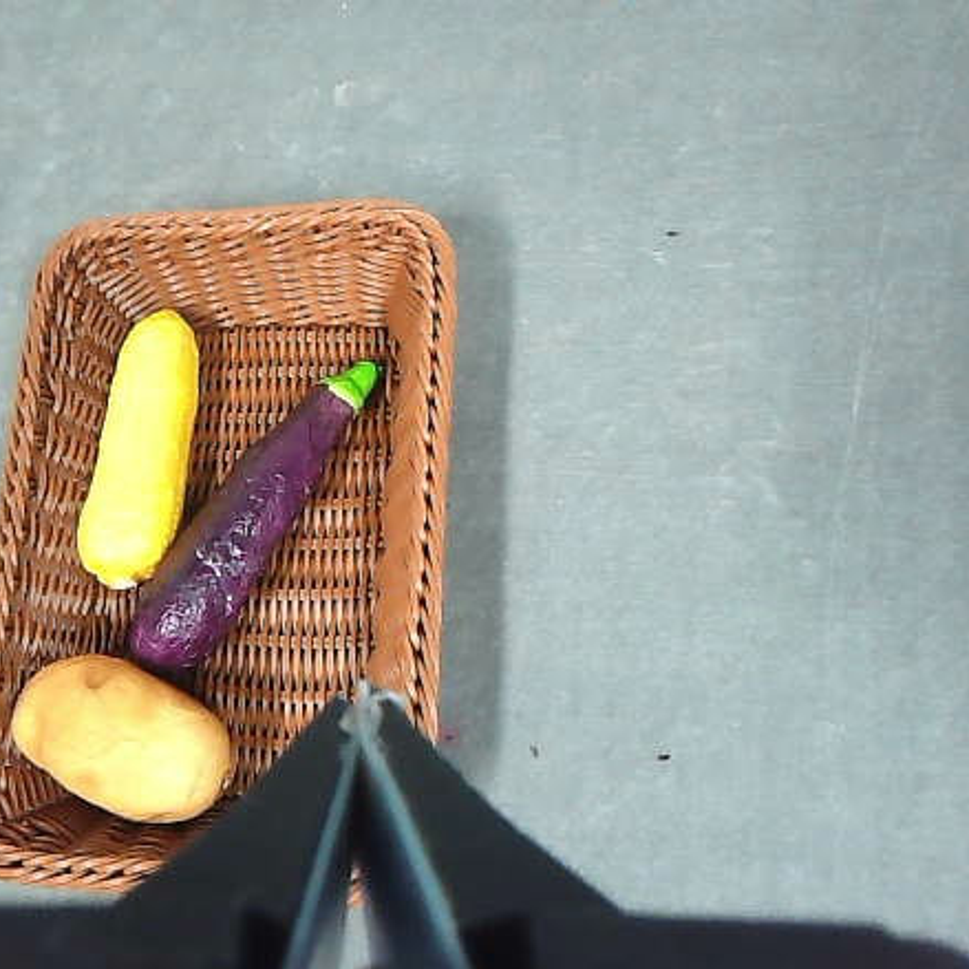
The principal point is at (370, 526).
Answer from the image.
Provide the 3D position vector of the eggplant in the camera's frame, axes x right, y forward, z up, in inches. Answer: (-2.0, 16.4, 0.0)
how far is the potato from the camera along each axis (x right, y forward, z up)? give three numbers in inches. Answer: (-3.8, 15.2, -3.3)
